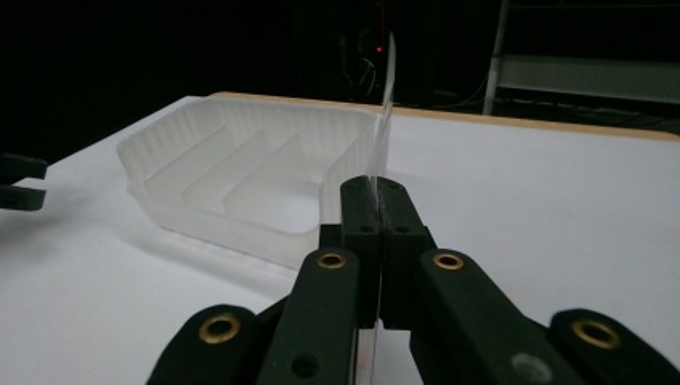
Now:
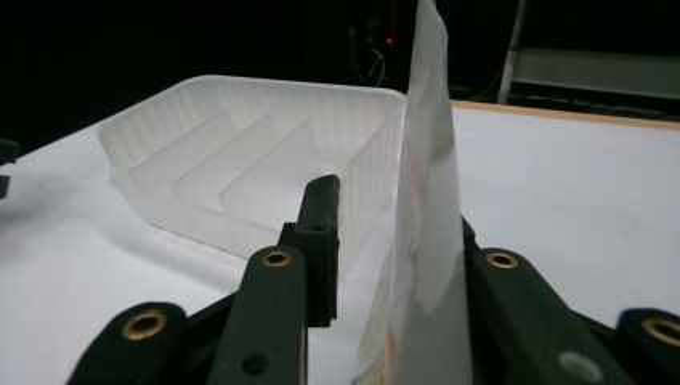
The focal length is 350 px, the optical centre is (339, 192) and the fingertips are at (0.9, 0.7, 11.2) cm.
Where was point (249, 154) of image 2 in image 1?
[247, 165]
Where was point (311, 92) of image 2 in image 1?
[299, 110]
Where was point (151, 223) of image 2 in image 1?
[162, 226]
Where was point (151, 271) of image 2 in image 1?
[164, 267]
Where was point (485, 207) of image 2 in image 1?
[447, 208]
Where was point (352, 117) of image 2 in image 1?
[333, 132]
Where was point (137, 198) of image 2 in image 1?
[151, 205]
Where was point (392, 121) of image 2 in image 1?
[365, 135]
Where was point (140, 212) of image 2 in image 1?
[153, 217]
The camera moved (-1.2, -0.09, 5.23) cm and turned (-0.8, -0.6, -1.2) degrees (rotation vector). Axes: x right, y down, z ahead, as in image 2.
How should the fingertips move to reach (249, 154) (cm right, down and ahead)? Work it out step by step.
Match in image 1: (247, 165)
Lens distortion: small
Without the rotation = (247, 165) rotated by (0.8, 0.6, 1.2) degrees = (251, 158)
Disparity in y = 158 - 154 = 4 px, too small to triangulate
Depth ≈ 33.0 cm
Right of the camera = (x - centre x) · depth / focal length = (249 - 339) · 33.0 / 350 = -8.5 cm
Down from the camera = (y - centre y) · depth / focal length = (154 - 192) · 33.0 / 350 = -3.6 cm
Offset = (right, down, depth) - fingertips = (-8.5, -3.6, 33.0) - (0.9, 0.7, 11.2) = (-9.4, -4.3, 21.8) cm
Would closing now pinch that exact spot? no
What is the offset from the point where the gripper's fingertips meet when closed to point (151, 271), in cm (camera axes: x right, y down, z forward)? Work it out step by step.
Match in image 1: (164, 267)
Lens distortion: small
Without the rotation = (164, 267) rotated by (0.8, 0.6, 1.2) degrees = (168, 258)
Disparity in x = 168 - 151 = 17 px
Pixels from centre = 168 - 339 = -171 px
Depth = (focal length · move right - pixels from centre · move ahead) / disparity = (350 · (-1.2) - (-171) · 5.23) / 17 = (-420 - (-894.33)) / 17 = 474.33 / 17 = 27.9 cm
Right of the camera ≈ -15.1 cm
Down from the camera ≈ 6.4 cm
Offset = (right, down, depth) - fingertips = (-15.1, 6.4, 27.9) - (0.9, 0.7, 11.2) = (-16.0, 5.7, 16.7) cm
Would closing now pinch that exact spot? no
